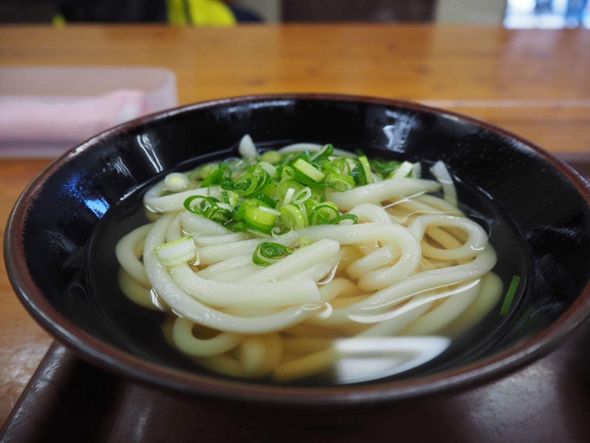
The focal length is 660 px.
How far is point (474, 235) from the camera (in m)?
0.238
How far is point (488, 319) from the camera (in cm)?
20.6
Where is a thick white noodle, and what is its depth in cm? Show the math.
Location: (410, 290)
Edges: (311, 322), (495, 257)
Size in the image = √((495 − 311)² + (322 − 257)²) = 195 px
Physical size ≈ 6.3 cm
Distance = focal length × physical size ÷ size in the image = 660 × 6.3 ÷ 195 = 21.3 cm
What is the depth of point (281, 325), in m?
0.200
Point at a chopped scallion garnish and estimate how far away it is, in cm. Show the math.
Location: (510, 295)
Edges: (502, 315), (517, 275)
Size in the image = √((517 − 502)² + (315 − 275)²) = 43 px
Physical size ≈ 1.3 cm
Distance = focal length × physical size ÷ size in the image = 660 × 1.3 ÷ 43 = 20.0 cm
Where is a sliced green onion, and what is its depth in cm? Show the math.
Location: (176, 251)
Edges: (158, 257), (194, 245)
Size in the image = √((194 − 158)² + (257 − 245)²) = 38 px
Physical size ≈ 1.3 cm
Distance = focal length × physical size ÷ size in the image = 660 × 1.3 ÷ 38 = 22.6 cm
